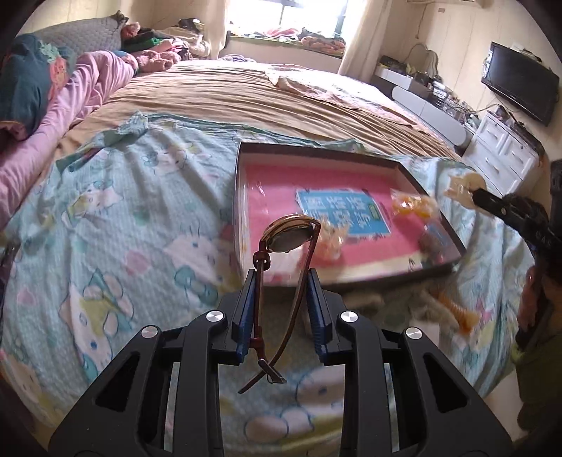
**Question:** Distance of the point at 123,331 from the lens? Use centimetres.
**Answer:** About 13.2 centimetres

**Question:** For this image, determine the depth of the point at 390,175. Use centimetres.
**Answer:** About 37.6 centimetres

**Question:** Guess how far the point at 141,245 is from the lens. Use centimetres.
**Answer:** About 19.6 centimetres

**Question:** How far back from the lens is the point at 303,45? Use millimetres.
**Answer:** About 1983 millimetres

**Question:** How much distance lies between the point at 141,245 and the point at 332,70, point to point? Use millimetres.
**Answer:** About 2929 millimetres

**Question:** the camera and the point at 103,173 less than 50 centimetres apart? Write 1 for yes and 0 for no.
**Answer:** 1

